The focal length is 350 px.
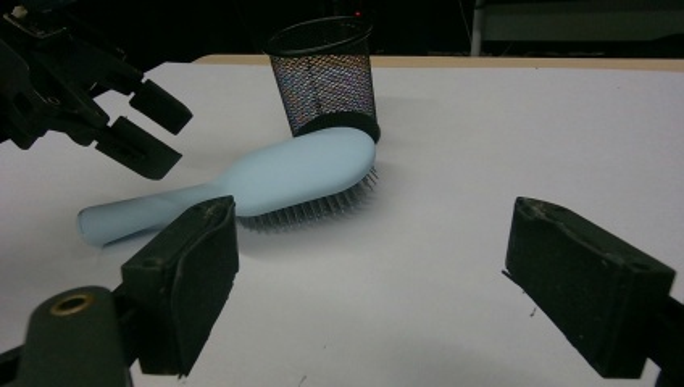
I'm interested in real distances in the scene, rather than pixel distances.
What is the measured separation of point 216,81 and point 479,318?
474mm

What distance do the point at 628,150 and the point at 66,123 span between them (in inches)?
14.42

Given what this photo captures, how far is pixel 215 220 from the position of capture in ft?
0.27

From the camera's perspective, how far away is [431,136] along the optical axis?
1.038ft

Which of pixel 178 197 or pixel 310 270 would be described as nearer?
pixel 310 270

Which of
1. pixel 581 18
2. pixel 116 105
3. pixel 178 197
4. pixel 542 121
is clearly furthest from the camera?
pixel 581 18

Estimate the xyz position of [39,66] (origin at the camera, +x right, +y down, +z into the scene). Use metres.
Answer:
(-0.155, -0.064, 0.179)

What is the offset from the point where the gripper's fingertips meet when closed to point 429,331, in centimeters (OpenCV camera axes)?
(3.7, 6.5, 6.8)

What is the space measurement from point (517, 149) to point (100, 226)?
1.061 ft

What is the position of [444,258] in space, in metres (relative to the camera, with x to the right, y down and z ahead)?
(0.063, 0.040, 0.213)

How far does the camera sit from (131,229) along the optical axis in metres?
0.26

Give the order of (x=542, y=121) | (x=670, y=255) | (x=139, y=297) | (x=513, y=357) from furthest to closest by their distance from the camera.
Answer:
1. (x=542, y=121)
2. (x=670, y=255)
3. (x=513, y=357)
4. (x=139, y=297)

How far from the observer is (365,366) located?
17.2 centimetres

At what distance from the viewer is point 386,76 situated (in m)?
0.43

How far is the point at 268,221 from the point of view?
0.864ft

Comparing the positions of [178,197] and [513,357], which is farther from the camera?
[178,197]

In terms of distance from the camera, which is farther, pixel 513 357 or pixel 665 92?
pixel 665 92

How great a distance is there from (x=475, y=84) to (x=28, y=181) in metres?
0.49

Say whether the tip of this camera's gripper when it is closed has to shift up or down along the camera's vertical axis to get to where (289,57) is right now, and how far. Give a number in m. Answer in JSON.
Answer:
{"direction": "up", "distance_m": 0.104}

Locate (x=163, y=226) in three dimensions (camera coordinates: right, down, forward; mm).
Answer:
(-138, 27, 271)

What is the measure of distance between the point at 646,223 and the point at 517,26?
5.050ft

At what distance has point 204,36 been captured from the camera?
1451 mm

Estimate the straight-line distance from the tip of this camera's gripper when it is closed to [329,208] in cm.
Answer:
15.1

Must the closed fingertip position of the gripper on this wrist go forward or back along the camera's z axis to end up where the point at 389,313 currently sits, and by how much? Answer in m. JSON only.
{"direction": "forward", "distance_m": 0.079}

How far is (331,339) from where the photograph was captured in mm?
185

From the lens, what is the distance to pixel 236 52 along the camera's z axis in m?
1.55

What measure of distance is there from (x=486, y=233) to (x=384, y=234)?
0.07 meters
